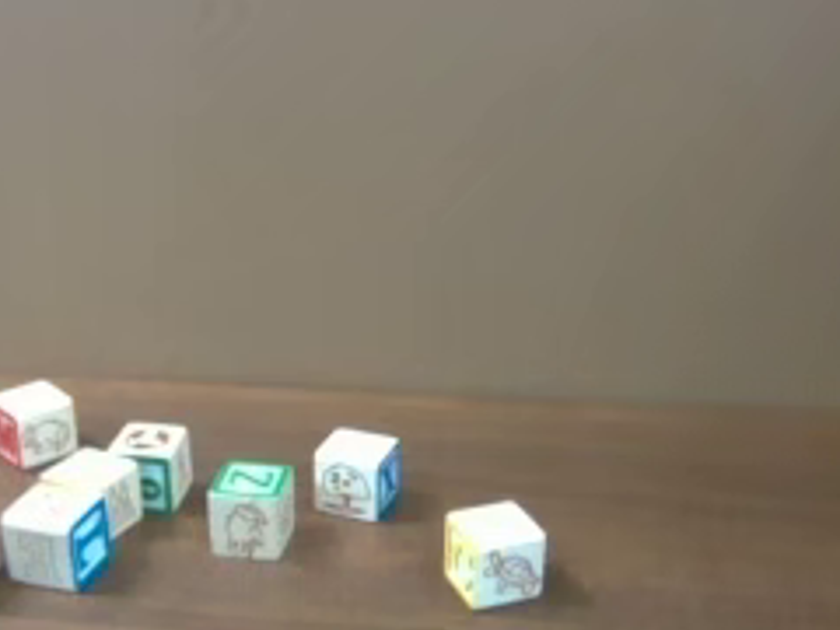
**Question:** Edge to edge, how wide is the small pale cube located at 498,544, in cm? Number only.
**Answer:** 3.9

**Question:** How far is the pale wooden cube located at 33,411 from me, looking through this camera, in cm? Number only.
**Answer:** 53.8

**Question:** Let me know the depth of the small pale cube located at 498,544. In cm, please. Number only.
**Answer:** 44.2

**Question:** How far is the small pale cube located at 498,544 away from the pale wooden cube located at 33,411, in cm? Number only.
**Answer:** 23.9

